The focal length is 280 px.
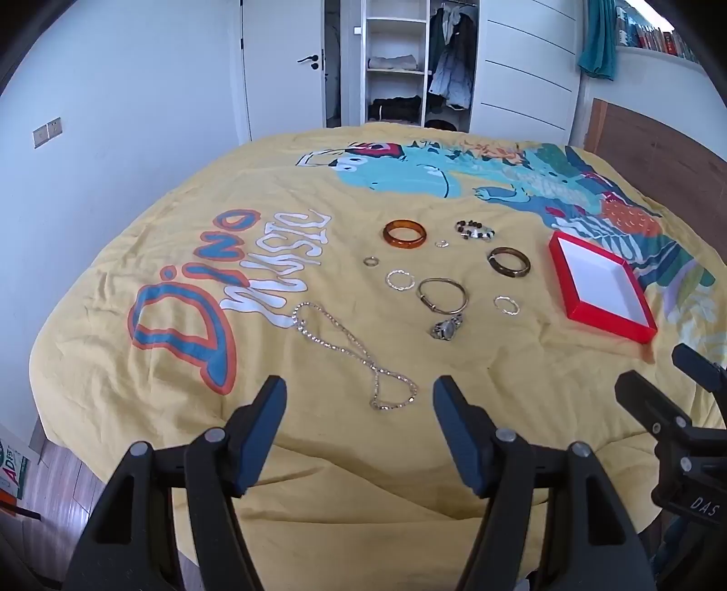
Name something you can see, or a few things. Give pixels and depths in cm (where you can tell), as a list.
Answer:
- empty red box (600, 287)
- thin metal bangle (443, 296)
- beaded bracelet (475, 230)
- wristwatch (448, 328): 32.3 cm
- silver chain necklace (352, 351)
- yellow bedspread (318, 455): 21.5 cm

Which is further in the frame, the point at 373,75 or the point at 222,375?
the point at 373,75

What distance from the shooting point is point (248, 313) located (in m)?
0.32

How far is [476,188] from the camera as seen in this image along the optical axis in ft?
2.08

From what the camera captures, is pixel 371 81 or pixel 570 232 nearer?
pixel 570 232

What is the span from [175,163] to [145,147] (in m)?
0.31

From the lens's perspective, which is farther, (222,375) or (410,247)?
(410,247)

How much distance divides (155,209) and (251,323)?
2.042 ft

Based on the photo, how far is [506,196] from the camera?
608 millimetres

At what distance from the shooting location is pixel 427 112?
1454 mm

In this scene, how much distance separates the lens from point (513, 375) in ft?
0.90

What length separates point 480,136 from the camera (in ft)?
3.71

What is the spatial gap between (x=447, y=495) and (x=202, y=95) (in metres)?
2.46

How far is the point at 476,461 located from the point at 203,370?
0.28 meters

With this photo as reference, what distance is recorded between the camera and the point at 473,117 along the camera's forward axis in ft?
4.27

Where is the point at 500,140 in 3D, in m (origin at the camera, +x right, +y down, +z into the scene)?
(0.714, -0.840, 1.102)

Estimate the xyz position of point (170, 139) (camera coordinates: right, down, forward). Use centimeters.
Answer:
(-124.5, -109.4, 126.9)

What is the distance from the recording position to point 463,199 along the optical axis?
569 millimetres
